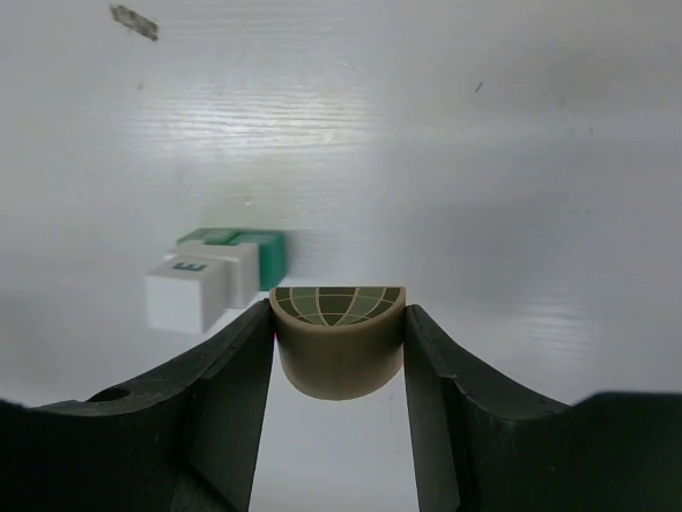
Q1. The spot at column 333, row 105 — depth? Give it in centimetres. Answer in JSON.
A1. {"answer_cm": 26.8}

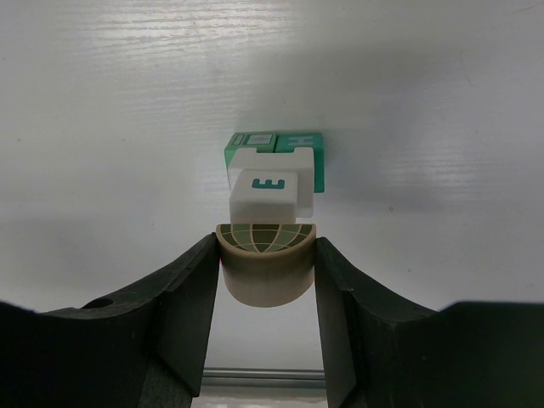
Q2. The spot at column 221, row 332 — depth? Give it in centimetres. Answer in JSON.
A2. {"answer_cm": 32.7}

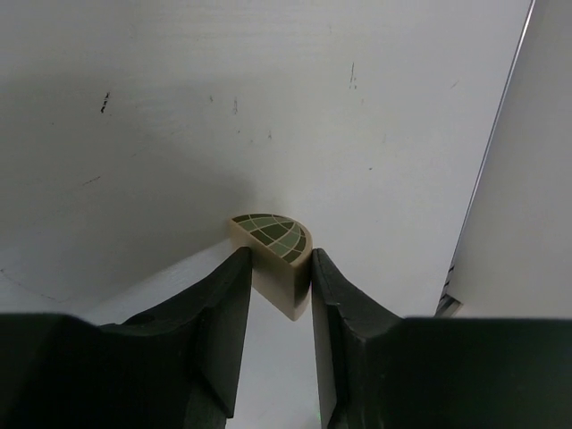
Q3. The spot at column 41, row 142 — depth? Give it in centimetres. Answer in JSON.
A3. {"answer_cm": 9.6}

